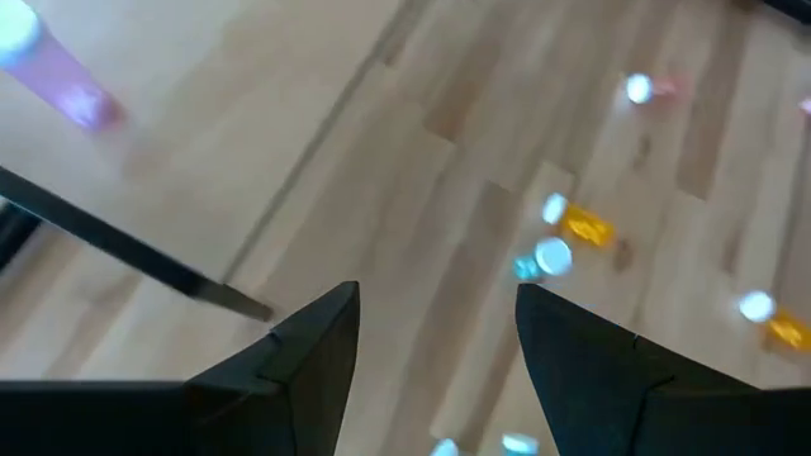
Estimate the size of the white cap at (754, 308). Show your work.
Physical size ≈ 2.9 cm
Edge pixels: (746, 317), (768, 295)
Size in the image = √((768 - 746)² + (317 - 295)²) = 31 px
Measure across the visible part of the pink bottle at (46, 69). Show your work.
Physical size ≈ 2.3 cm
Edge pixels: (28, 87), (67, 52)
Size in the image = √((67 - 28)² + (87 - 52)²) = 52 px
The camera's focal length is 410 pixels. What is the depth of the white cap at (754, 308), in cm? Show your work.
Distance from the camera = focal length × physical size / size in the image = 410 × 2.9 / 31 = 38.4 cm
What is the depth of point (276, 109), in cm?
23.2
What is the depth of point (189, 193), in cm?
21.3
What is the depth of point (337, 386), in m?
0.081
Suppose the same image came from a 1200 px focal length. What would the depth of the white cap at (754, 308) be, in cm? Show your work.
Distance from the camera = focal length × physical size / size in the image = 1200 × 2.9 / 31 = 112.3 cm
